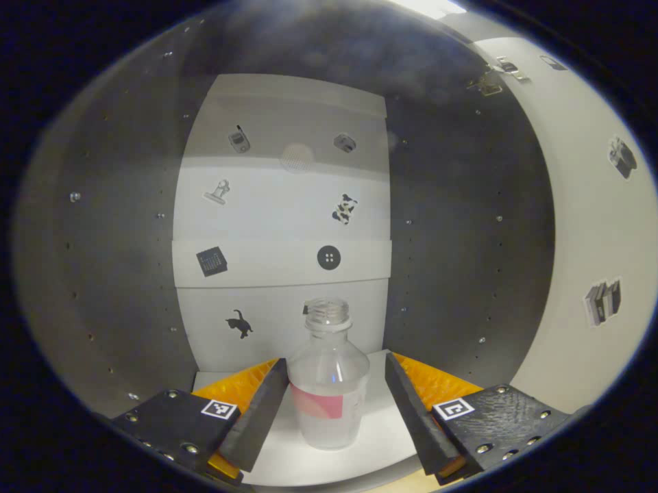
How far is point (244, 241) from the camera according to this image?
0.303 m

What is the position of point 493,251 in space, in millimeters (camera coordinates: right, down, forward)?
(188, 6, 200)

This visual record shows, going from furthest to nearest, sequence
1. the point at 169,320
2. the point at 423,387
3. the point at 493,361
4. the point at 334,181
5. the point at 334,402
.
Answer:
the point at 334,181
the point at 169,320
the point at 493,361
the point at 334,402
the point at 423,387

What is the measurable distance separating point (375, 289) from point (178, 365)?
0.357m

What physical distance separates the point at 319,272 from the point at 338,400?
240 millimetres

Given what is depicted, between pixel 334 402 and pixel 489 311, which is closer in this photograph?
pixel 334 402

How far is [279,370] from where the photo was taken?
0.128 m

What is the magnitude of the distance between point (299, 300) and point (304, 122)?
350 millimetres

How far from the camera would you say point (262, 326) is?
31.5 centimetres

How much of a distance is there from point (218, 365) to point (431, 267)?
15.50 inches

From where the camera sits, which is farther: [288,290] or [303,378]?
[288,290]

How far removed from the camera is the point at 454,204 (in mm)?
255

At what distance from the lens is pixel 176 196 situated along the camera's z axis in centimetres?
26.2

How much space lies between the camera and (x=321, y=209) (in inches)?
13.58

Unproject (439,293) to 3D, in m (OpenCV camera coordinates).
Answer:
(0.159, 0.077, 0.280)

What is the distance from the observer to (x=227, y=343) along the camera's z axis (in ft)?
0.967

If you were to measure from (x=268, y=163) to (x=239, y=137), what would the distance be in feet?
0.256

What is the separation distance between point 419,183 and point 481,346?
287mm

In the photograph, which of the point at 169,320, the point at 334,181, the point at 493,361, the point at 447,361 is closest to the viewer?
the point at 493,361

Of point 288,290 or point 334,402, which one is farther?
point 288,290

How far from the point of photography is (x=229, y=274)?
295 mm

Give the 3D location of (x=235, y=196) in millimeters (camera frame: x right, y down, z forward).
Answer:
(-140, -85, 298)

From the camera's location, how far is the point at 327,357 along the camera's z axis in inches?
4.95
